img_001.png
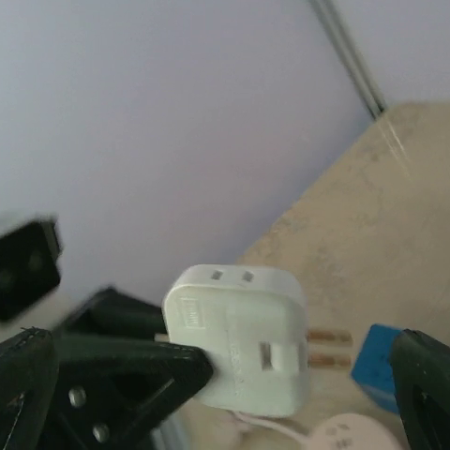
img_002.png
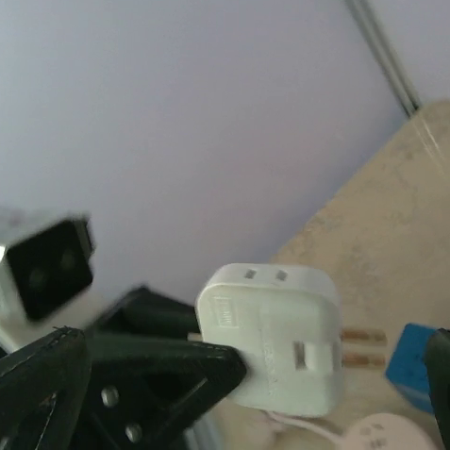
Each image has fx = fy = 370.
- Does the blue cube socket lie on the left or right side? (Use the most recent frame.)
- Right.
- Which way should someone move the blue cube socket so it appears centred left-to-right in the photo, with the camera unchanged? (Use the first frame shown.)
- Left.
